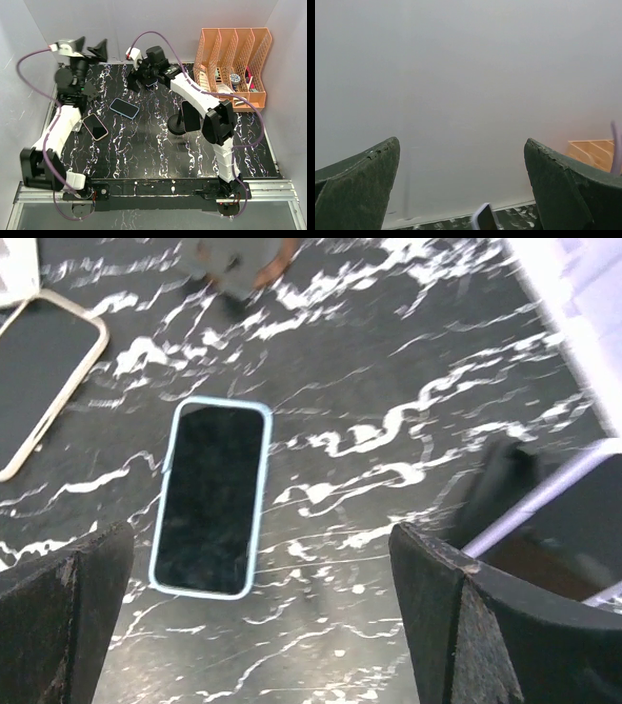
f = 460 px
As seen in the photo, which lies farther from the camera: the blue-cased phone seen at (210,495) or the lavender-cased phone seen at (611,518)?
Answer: The blue-cased phone sits farther back.
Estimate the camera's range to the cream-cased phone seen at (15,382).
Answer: I'd say 348 mm.
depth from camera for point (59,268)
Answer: Its depth is about 383 mm.
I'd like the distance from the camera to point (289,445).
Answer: Roughly 370 mm from the viewpoint.
